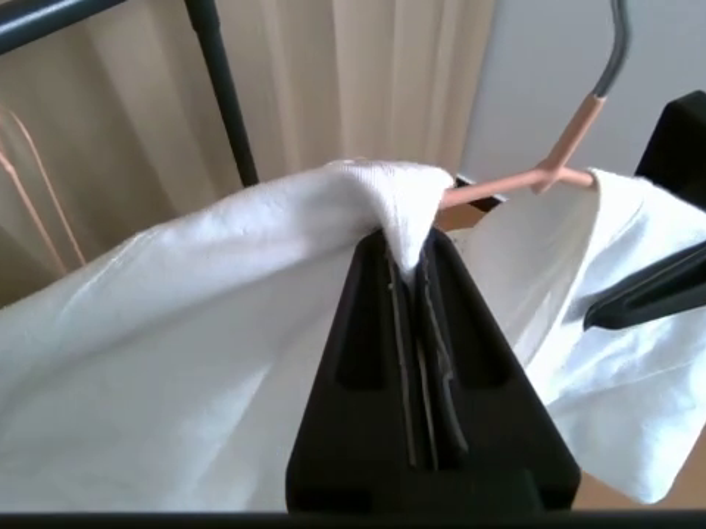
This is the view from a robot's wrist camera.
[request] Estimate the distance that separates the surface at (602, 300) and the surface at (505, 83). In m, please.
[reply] 1.28 m
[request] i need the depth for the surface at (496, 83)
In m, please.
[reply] 1.32 m
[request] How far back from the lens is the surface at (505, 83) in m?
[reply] 1.30 m
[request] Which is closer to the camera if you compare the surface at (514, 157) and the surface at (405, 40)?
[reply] the surface at (405, 40)
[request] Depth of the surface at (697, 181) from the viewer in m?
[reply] 0.19 m
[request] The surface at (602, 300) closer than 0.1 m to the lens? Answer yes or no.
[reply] no
